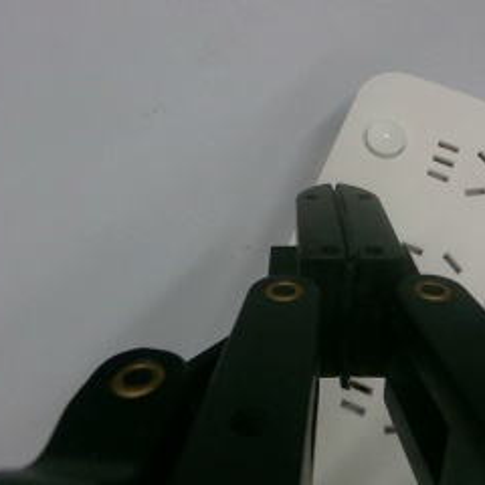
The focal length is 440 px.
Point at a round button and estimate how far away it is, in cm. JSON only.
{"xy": [384, 134], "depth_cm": 16.4}
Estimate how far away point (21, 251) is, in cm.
18.1
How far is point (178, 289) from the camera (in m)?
0.176
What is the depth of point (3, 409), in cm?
16.2
